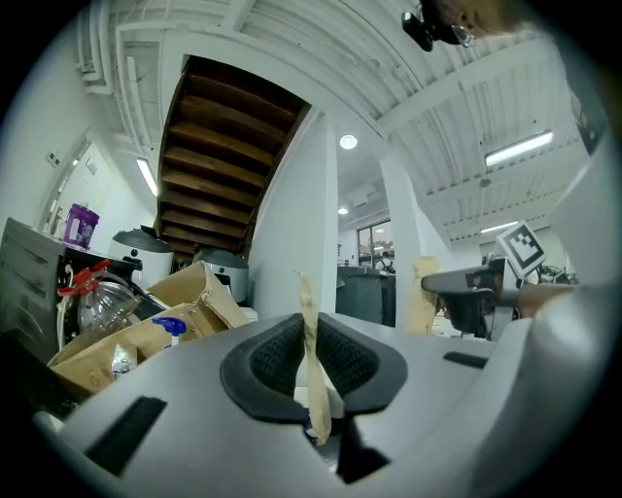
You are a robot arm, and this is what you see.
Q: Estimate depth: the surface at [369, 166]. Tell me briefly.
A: About 4.62 m.
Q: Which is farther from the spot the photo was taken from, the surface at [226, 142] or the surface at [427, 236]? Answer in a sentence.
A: It's the surface at [427, 236].
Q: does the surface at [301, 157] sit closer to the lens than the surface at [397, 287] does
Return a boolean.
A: false
